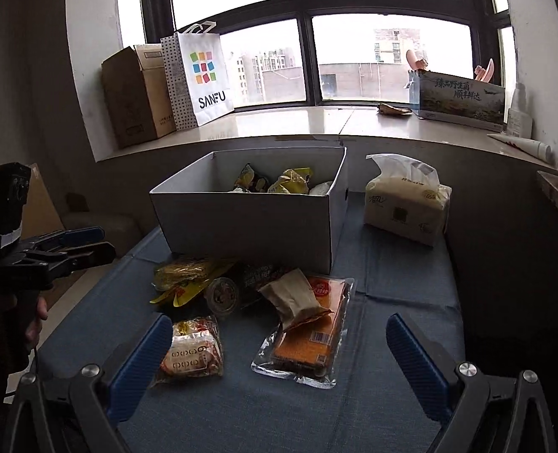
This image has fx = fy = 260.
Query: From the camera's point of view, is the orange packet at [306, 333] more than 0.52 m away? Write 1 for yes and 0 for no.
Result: 0
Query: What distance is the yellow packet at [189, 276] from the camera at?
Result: 0.316 m
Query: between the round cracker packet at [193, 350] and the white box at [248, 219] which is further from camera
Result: the white box
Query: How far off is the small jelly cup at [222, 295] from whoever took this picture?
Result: 0.308 m
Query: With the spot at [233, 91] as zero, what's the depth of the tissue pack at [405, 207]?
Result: -0.734 m
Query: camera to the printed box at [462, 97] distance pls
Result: 0.563 m
